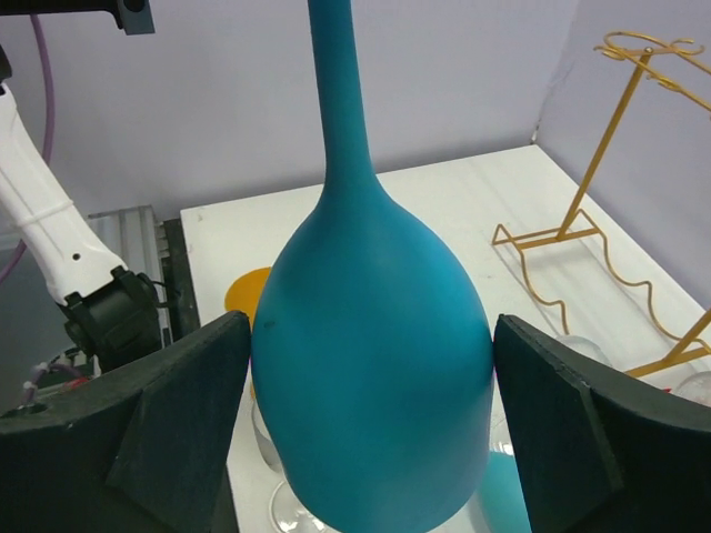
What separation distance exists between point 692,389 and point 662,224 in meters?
0.574

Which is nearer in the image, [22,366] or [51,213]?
[51,213]

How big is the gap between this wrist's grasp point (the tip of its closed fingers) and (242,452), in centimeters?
44.5

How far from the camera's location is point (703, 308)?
70.5 centimetres

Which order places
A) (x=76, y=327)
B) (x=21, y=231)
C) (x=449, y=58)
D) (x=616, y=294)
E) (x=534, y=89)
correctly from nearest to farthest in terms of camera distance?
(x=21, y=231) < (x=76, y=327) < (x=616, y=294) < (x=449, y=58) < (x=534, y=89)

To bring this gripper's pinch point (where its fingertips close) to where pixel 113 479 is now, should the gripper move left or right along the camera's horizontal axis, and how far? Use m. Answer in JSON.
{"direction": "left", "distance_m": 0.042}

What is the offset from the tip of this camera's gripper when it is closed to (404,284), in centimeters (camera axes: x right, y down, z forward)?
(0.7, -1.4, -3.8)

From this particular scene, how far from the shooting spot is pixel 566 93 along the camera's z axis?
2.856 ft

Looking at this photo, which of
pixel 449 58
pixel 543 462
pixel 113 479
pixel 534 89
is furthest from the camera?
pixel 534 89

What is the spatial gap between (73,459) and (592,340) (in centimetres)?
69.3

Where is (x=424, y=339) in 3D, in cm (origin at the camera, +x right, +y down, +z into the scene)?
(1.7, 1.7, 11.4)

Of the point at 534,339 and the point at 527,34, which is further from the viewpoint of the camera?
the point at 527,34

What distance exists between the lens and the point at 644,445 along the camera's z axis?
6.5cm

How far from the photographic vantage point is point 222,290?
68.8cm

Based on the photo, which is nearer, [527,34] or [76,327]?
[76,327]

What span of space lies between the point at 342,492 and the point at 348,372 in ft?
0.124

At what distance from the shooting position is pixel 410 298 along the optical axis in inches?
4.41

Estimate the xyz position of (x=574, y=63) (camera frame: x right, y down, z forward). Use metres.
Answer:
(0.389, -0.359, 0.829)

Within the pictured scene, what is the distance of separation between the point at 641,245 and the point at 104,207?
879 mm

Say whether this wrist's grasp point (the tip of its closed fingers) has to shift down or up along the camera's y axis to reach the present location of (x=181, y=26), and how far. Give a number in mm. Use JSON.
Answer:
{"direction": "up", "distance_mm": 325}

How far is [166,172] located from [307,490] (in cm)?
72.1

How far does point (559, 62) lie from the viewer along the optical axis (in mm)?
865

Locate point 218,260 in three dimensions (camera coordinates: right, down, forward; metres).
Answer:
(-0.203, -0.009, 0.729)

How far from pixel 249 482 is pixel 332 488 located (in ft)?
1.415

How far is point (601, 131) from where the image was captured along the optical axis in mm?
812

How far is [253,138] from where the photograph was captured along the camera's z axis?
77.2 centimetres

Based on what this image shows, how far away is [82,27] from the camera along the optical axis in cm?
58.8
